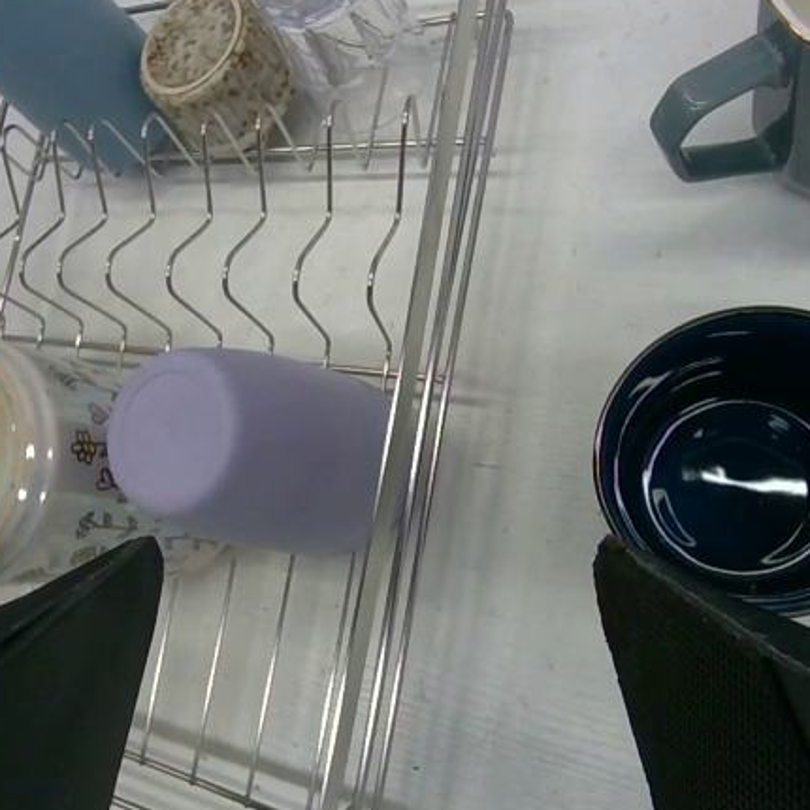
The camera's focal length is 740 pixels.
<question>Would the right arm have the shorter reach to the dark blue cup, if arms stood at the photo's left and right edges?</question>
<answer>Yes.</answer>
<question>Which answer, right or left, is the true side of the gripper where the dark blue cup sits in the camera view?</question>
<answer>Right.</answer>
